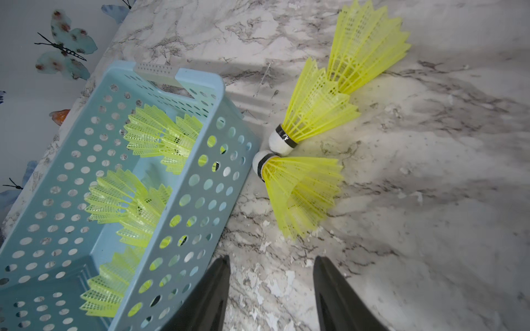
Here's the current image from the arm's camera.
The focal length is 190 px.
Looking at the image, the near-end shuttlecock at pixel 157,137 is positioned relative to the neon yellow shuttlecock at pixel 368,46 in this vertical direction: down.
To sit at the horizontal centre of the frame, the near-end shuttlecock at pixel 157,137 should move right.
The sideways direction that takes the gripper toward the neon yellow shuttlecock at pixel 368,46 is right.
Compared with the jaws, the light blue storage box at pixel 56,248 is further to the left in the image.
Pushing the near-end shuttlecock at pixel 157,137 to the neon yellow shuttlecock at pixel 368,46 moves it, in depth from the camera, closer
